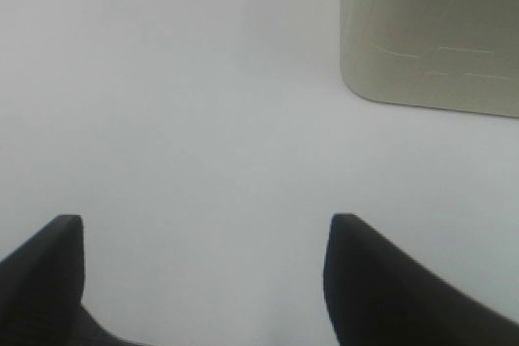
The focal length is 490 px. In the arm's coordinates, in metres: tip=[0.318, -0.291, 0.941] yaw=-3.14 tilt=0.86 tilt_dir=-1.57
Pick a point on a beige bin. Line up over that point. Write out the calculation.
Beige bin: pixel (430, 1)
Where the gripper would land: (194, 335)
Error right in the image ~ 0.141 m
Error up in the image ~ 0.177 m
Image right, in the arm's axes = (cos(yaw), sin(yaw)) = (cos(-3.14), sin(-3.14)) = (-1.000, -0.002)
Image up, in the arm's axes = (-sin(yaw), cos(yaw)) = (0.002, -1.000)
Move = error right * image right + error up * image up = 0.141 * (-1.000, -0.002) + 0.177 * (0.002, -1.000) = (-0.141, -0.177) m
New position = tip + move = (0.318, -0.291) + (-0.141, -0.177) = (0.177, -0.468) m
Length of the move = sqrt((-0.141)**2 + (-0.177)**2) = 0.226 m
Lined up to begin with (within 0.02 m)? 0.226 >= 0.02, so no
